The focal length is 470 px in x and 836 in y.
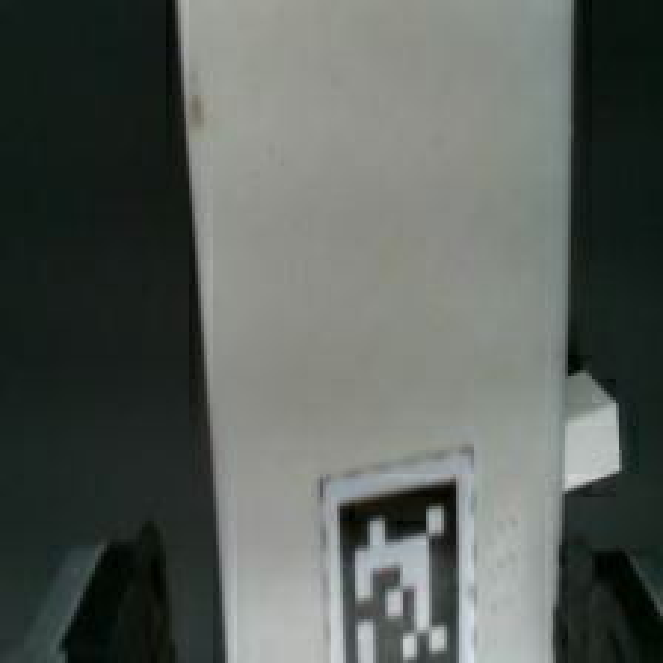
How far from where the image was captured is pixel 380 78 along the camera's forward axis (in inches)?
2.68

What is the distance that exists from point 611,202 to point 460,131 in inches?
8.36

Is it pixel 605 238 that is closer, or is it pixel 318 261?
pixel 318 261

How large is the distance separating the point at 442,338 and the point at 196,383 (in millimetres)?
198

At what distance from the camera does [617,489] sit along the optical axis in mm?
266

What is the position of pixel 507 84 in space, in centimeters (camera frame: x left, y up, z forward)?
(-2.5, 2.0, 6.9)

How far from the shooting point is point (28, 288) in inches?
9.38

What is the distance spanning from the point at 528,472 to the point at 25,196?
9.71 inches

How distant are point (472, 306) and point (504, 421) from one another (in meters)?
0.01

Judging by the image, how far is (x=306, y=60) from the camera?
0.220 ft

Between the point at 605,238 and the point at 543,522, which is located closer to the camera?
the point at 543,522

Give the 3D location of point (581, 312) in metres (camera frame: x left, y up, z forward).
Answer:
(-0.130, 0.004, 0.250)

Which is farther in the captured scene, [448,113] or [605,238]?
[605,238]

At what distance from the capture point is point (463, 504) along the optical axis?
0.253 feet

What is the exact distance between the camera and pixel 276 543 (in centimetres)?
7.6

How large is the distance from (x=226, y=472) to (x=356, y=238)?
2.9 centimetres

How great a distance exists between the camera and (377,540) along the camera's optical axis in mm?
77

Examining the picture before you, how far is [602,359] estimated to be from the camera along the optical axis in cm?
25.4

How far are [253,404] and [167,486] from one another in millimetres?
204

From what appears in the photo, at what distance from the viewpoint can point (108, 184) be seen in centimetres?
23.3

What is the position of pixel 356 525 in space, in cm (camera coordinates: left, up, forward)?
(-0.3, -1.8, 7.6)
